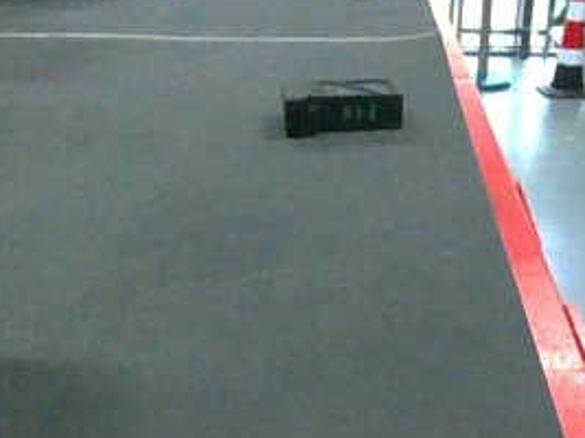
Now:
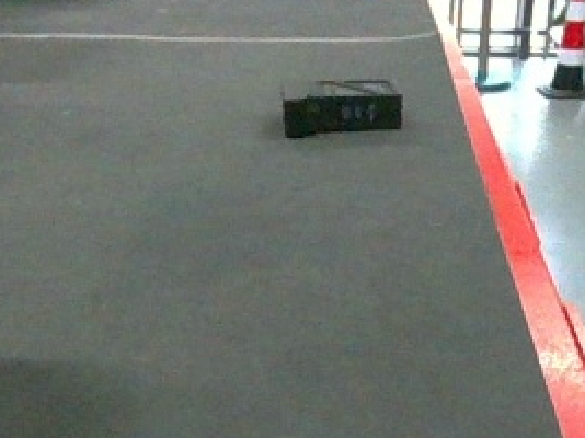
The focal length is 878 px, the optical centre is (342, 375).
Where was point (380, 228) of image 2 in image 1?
[381, 228]
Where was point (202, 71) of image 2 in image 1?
[203, 70]
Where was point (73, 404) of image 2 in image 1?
[74, 404]
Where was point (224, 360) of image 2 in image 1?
[225, 360]
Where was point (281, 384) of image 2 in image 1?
[282, 384]
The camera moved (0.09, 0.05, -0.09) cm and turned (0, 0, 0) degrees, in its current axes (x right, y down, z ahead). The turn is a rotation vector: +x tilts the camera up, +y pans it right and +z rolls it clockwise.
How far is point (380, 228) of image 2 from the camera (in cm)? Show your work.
Same point in image 1: (381, 228)
Lens distortion: small
Corrected for the turn = (381, 228) rotated by (0, 0, 0) degrees = (381, 228)
Shift in x = 381 - 380 = 1 px, too small to triangulate
Depth by eye: about 75.4 cm
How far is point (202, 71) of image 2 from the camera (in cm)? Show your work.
Same point in image 1: (203, 70)
Lens distortion: small
Corrected for the turn = (203, 70) rotated by (0, 0, 0) degrees = (203, 70)
Shift in x = 203 - 202 = 1 px, too small to triangulate
Depth by eye: about 126.5 cm
